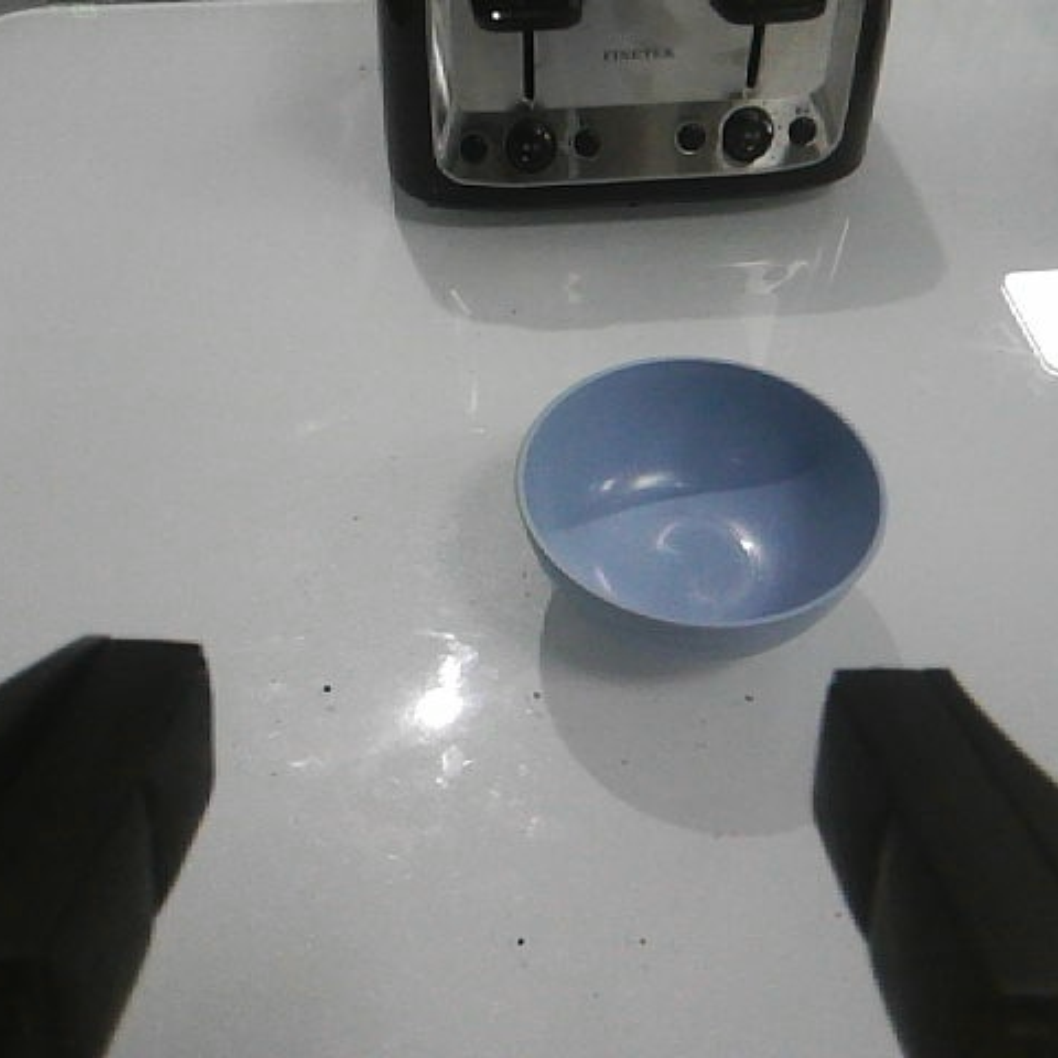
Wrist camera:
Side to side, the width of the blue bowl at x=702, y=505 is about 13 cm.
The distance between the lens and the blue bowl at x=702, y=505 is 45 cm.
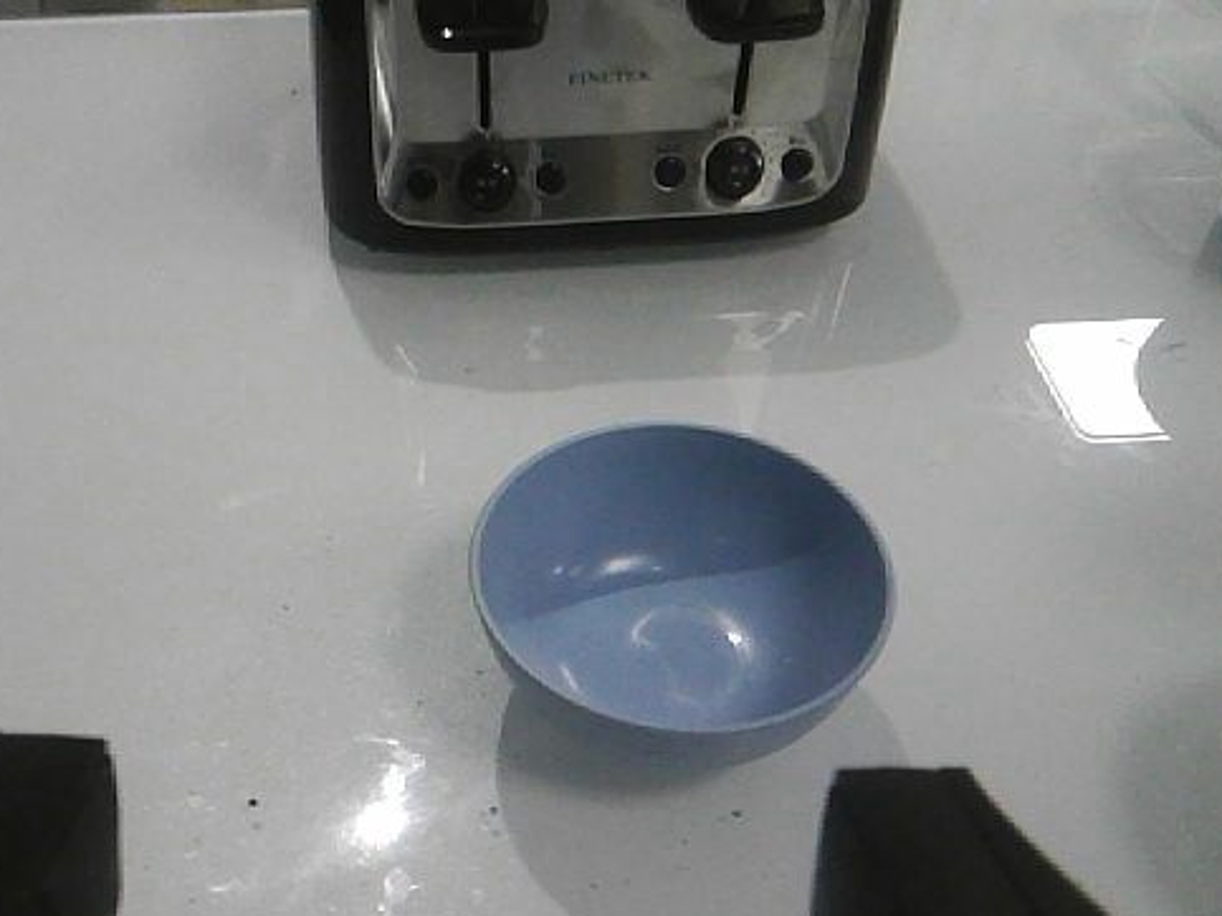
The distance between the lens and the blue bowl at x=681, y=588 is 45 cm.
